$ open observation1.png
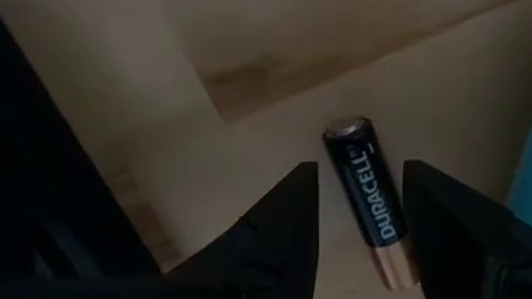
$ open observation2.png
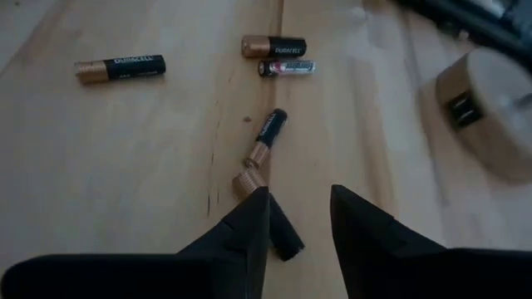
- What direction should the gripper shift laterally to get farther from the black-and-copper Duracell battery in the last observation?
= right
